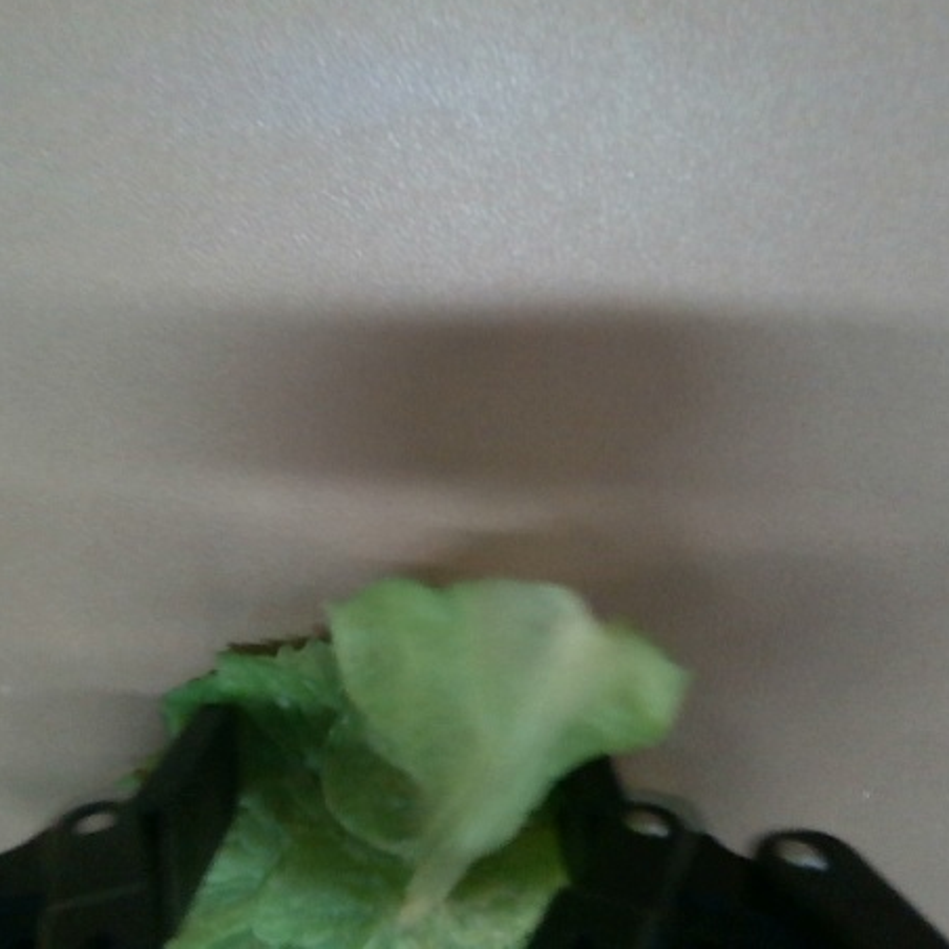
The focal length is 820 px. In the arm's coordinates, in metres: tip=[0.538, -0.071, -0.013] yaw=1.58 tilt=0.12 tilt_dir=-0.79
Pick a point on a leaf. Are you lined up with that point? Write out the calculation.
Leaf: at (454, 735)
Going straight down, the gripper lands at: (400, 744)
Offset right in the image ≈ 0.014 m
Offset up in the image ≈ 0.026 m
Image right, in the arm's axes = (cos(yaw), sin(yaw)) = (cos(1.58), sin(1.58)) = (-0.009, 1.000)
Image up, in the arm's axes = (-sin(yaw), cos(yaw)) = (-1.000, -0.009)
Move = offset right · image right + offset up · image up = 0.014 · (-0.009, 1.000) + 0.026 · (-1.000, -0.009) = (-0.026, 0.014) m
New position = tip + move = (0.538, -0.071) + (-0.026, 0.014) = (0.512, -0.057) m
Length of the move = √((-0.026)² + 0.014²) = 0.030 m
Lined up (within 0.02 m)? 0.030 ≥ 0.02, so no
